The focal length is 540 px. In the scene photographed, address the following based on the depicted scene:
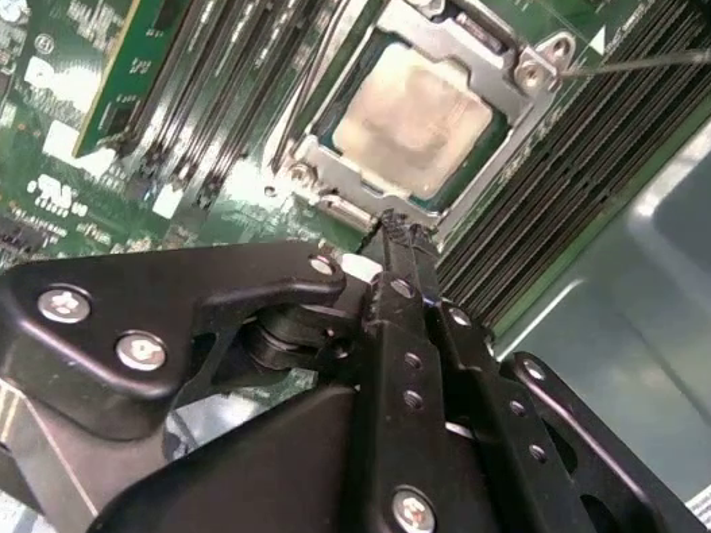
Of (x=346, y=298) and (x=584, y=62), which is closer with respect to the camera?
(x=346, y=298)

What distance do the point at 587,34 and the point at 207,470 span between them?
0.577 feet

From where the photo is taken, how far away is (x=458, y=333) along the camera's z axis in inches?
4.67

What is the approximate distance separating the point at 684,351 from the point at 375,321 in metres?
0.11

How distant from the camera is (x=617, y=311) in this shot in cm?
19.0

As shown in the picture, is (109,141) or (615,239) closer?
(109,141)

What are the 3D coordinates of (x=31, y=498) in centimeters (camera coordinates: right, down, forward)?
(-4.5, 3.2, 7.3)

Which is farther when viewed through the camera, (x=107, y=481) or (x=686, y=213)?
(x=686, y=213)

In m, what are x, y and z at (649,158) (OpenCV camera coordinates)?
(0.108, -0.040, 0.197)

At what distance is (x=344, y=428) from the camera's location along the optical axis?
7.9 cm

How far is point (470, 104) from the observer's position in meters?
0.18

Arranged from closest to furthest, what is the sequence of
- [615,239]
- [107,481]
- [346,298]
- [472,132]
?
[107,481] → [346,298] → [472,132] → [615,239]

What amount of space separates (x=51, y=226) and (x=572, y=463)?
0.19m

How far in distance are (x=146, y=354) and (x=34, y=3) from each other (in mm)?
145

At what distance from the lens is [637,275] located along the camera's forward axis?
0.622 feet

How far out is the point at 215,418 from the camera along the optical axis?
0.27 meters

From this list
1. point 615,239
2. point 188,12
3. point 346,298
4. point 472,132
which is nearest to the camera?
point 346,298

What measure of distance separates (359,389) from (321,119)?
11.5cm

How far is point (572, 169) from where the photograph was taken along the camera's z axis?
0.20 m

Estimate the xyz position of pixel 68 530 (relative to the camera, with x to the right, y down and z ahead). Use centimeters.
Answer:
(-3.5, 3.2, 6.3)

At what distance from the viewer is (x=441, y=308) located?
0.419ft

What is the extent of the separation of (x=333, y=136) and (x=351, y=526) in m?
0.14

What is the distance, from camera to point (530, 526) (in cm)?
6.9
